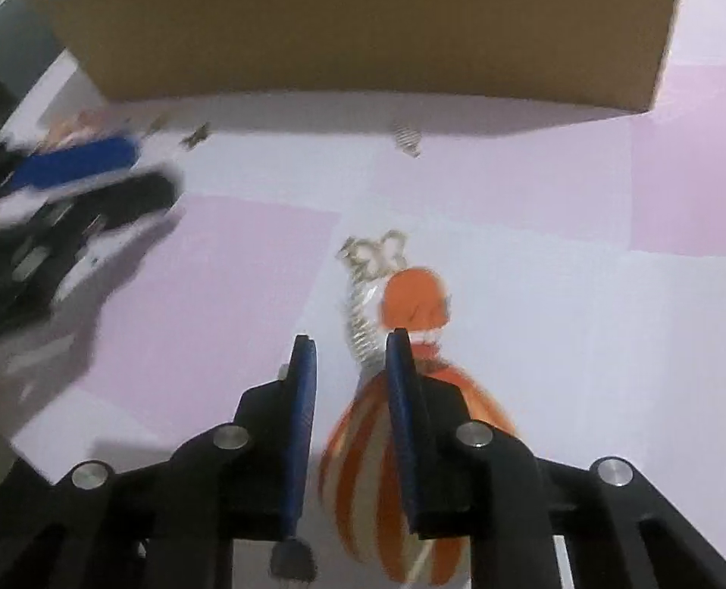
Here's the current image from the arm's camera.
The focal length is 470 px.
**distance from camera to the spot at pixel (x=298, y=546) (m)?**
approximately 0.120 meters

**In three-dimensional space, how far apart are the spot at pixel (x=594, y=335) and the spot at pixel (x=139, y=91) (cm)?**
approximately 25.3 centimeters

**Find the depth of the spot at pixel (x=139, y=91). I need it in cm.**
approximately 22.4 centimeters

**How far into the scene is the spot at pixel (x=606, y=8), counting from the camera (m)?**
approximately 0.113 meters

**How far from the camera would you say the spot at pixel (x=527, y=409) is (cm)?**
approximately 12.2 centimeters

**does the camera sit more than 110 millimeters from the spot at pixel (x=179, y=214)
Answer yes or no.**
yes

